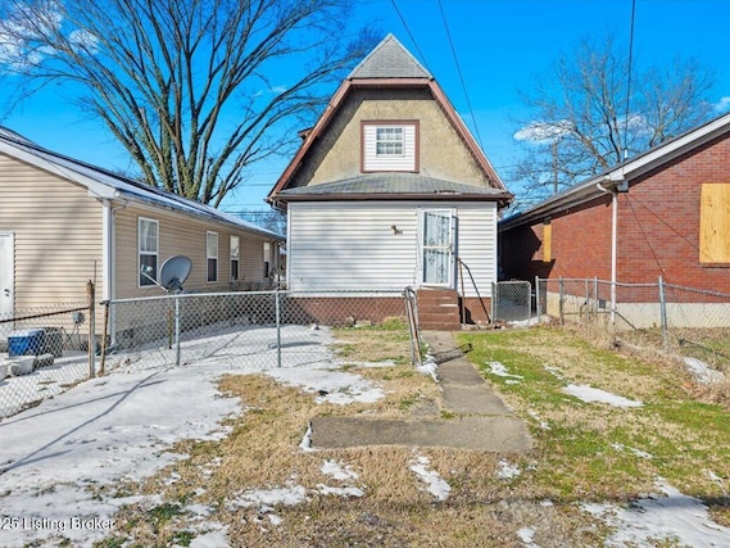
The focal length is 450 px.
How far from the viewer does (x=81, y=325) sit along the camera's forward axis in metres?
8.78

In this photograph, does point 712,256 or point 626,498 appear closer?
point 626,498

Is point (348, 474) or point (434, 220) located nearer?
point (348, 474)

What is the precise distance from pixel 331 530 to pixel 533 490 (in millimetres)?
1481

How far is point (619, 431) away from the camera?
4.25 meters

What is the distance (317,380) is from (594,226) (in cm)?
898

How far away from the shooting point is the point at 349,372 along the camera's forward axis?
6.54m

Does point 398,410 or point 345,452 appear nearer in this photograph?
point 345,452

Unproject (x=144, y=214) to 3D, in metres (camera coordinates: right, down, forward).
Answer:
(-4.77, -1.28, 9.83)

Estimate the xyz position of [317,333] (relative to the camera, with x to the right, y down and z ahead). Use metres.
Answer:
(-1.12, 1.40, 10.64)

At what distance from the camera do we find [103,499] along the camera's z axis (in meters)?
3.06

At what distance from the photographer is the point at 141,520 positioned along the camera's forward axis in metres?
2.81

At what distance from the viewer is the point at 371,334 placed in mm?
10321

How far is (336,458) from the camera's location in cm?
367

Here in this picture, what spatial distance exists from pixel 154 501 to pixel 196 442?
103cm

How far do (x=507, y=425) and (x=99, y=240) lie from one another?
803cm

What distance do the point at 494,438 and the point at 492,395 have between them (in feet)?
4.47

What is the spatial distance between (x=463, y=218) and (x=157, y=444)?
9.30m

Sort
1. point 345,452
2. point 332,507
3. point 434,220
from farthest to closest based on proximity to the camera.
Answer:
point 434,220, point 345,452, point 332,507

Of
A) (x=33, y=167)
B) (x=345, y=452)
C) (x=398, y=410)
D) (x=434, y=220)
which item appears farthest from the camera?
(x=434, y=220)

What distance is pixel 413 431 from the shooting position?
422 centimetres

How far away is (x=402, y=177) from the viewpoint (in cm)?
1235

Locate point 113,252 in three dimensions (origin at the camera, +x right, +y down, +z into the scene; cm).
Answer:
(-479, -42, 868)
